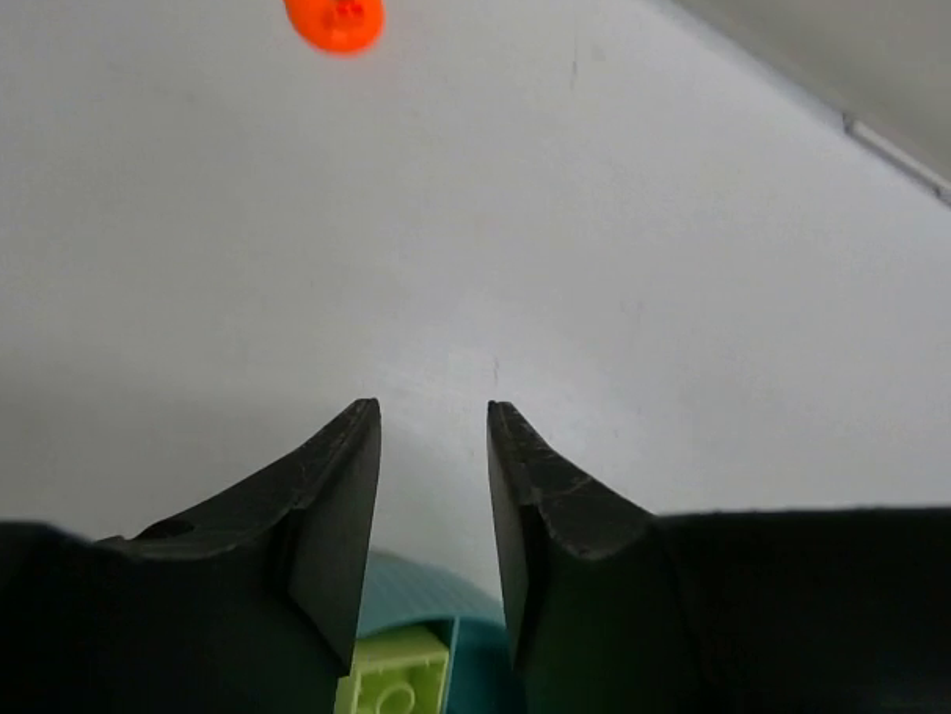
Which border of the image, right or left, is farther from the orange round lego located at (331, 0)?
right
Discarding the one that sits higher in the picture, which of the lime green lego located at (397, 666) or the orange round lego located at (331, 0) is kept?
the lime green lego
